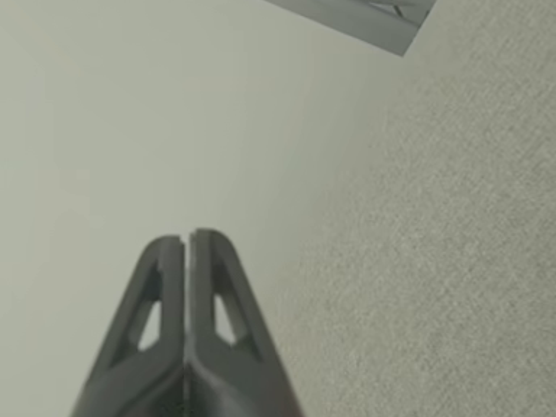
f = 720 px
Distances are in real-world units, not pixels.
| direct distance pixel (410,197)–pixel (13,274) | 614 mm. |
| closest to lens, pixel (524,326) or pixel (262,184) | Pixel (524,326). |
| straight-line distance pixel (262,184) to pixel (511,2) | 486 mm. |
| deeper of pixel (511,2) and pixel (146,193) | Pixel (146,193). |
| measured distance pixel (448,393) to pixel (524,326) | 43 mm. |
